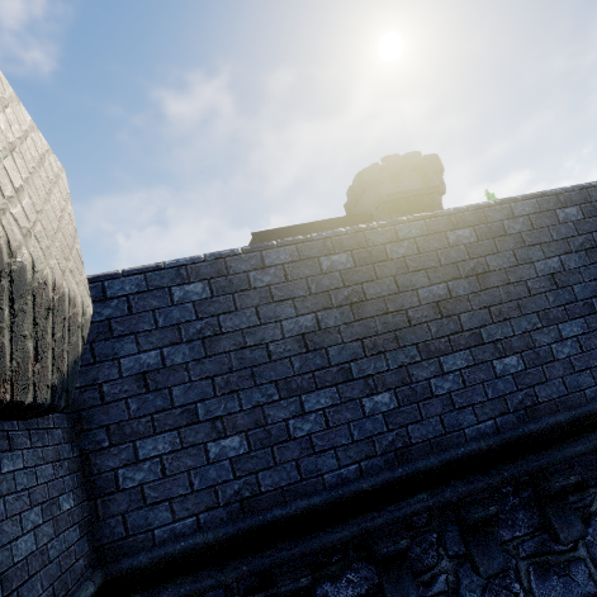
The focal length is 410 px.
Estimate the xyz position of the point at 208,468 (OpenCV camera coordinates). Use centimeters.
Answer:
(-79, 151, 348)

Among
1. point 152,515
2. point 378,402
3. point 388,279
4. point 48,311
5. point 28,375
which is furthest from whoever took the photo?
point 388,279

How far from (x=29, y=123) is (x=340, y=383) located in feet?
10.2

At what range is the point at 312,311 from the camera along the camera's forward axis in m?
4.07

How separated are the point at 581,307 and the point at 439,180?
37.7 meters

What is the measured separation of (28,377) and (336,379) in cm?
257

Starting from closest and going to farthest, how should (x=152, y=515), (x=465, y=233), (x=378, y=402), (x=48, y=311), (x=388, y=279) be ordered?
(x=48, y=311) → (x=152, y=515) → (x=378, y=402) → (x=388, y=279) → (x=465, y=233)

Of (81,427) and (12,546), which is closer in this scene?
(12,546)

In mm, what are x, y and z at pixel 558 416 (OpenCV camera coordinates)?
(2698, 1232, 4125)

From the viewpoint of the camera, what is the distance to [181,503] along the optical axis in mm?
3357

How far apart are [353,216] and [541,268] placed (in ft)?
121

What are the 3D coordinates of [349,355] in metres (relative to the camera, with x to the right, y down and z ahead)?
(0.51, 0.58, 3.99)

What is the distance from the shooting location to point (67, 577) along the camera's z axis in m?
2.60

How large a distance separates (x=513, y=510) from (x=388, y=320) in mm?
2565

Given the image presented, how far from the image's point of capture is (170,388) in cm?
362

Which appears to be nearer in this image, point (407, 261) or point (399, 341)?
point (399, 341)

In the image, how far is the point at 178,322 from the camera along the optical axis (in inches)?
150

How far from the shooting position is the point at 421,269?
4414mm

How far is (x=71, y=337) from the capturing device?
2.58 m

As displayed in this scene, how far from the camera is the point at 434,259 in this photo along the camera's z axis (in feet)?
14.7

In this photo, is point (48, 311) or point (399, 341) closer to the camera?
point (48, 311)

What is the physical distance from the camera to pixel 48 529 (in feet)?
8.29

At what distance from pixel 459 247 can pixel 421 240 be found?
451 millimetres
